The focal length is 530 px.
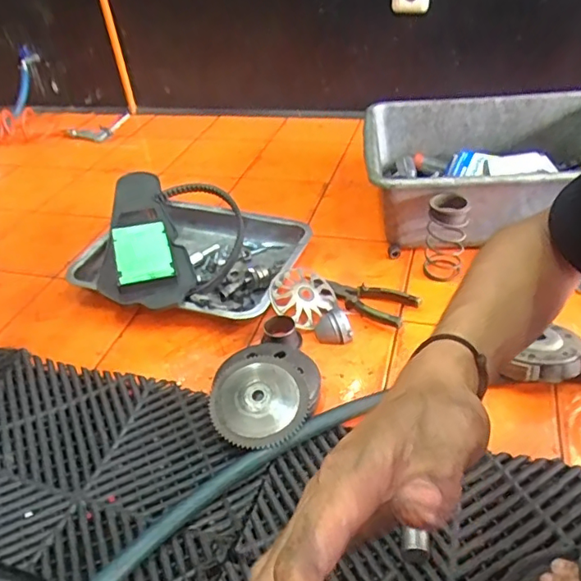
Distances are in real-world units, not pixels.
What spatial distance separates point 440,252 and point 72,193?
0.822 metres

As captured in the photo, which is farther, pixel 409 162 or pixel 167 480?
pixel 409 162

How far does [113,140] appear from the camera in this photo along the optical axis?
1377mm

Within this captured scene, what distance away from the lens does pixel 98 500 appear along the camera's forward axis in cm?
58.5

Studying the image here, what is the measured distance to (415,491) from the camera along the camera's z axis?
175 mm

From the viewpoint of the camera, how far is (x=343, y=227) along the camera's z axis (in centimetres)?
94.6

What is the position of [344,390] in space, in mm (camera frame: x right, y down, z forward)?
(68, 127, 676)

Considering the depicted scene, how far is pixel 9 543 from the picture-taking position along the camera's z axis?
55.1 centimetres

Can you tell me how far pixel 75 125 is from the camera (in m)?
1.431

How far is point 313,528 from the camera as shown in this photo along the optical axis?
0.653ft

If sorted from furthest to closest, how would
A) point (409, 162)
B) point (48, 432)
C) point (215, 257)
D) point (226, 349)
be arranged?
point (409, 162) > point (215, 257) > point (226, 349) > point (48, 432)

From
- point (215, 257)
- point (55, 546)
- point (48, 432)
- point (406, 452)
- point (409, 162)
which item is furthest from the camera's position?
point (409, 162)

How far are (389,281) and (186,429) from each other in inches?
15.12

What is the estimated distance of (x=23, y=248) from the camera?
3.482 ft

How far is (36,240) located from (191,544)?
0.768 metres

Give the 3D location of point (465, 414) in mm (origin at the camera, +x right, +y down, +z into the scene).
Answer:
(72, 51, 218)

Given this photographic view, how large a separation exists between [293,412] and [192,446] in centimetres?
13.0

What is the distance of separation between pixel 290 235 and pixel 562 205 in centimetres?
55.9

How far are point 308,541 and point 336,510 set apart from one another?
0.017 metres

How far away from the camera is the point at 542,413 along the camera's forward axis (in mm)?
621

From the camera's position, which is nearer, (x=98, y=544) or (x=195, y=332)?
(x=98, y=544)

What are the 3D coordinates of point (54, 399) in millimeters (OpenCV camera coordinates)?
(-311, 143, 700)

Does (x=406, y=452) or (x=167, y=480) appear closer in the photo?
(x=406, y=452)
